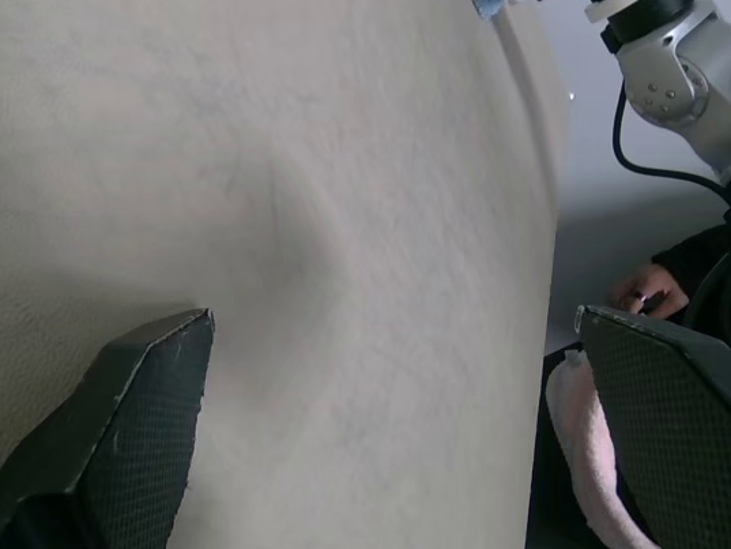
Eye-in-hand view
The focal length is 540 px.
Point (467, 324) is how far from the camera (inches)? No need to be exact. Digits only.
8
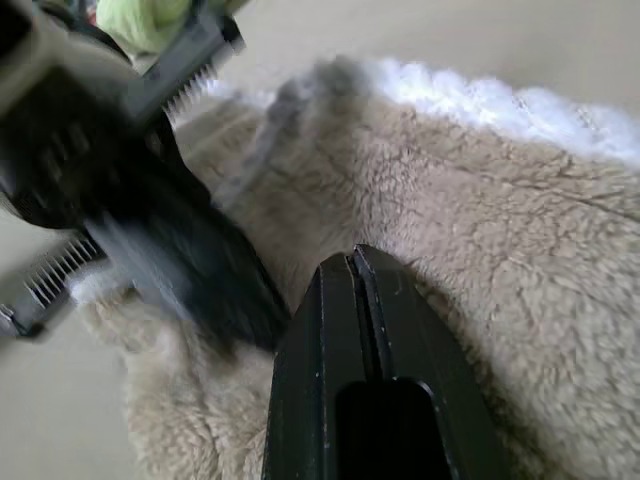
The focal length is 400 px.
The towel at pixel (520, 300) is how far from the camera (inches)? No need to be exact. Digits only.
3
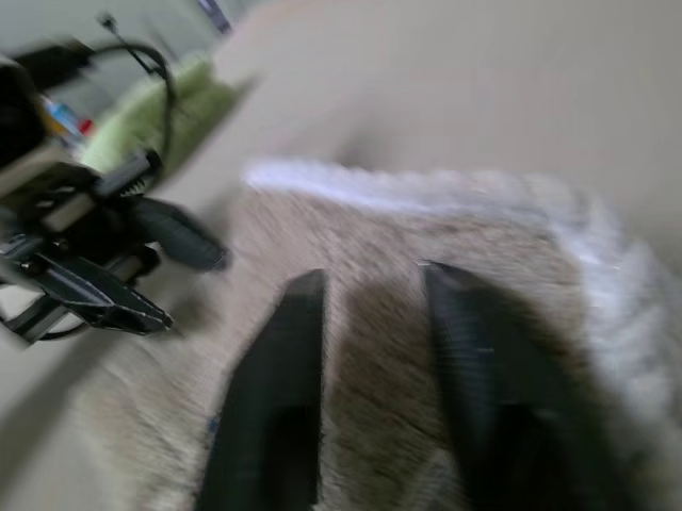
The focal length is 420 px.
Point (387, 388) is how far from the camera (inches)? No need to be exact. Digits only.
4
